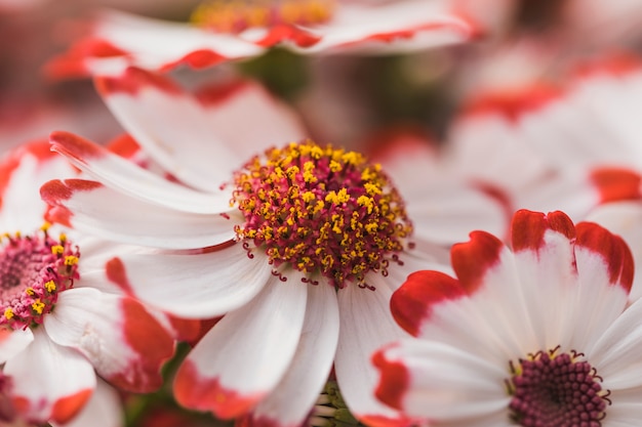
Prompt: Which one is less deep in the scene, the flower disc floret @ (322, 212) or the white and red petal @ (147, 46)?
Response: The flower disc floret, it seems.

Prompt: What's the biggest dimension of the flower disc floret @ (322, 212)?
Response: About 1.4 centimetres.

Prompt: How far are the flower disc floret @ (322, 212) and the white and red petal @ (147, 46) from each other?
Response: I get 3.2 centimetres.

